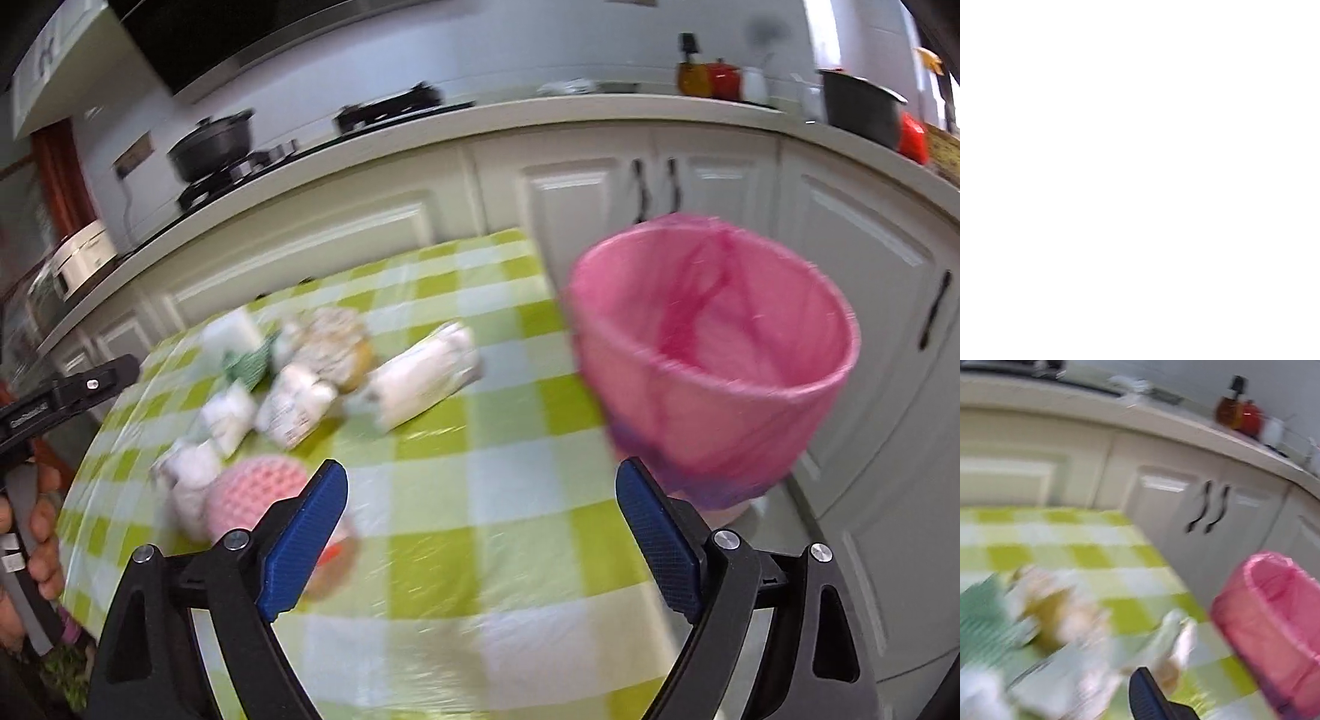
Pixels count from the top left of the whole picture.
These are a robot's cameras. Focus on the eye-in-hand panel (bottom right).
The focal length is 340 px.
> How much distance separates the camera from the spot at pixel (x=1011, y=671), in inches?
about 10 in
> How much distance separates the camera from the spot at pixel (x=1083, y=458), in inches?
about 21 in
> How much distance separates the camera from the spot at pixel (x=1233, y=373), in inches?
about 51 in
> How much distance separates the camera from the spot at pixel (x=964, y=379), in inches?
about 14 in
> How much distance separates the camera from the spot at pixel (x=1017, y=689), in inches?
about 9 in
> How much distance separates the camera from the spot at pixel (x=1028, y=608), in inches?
about 11 in
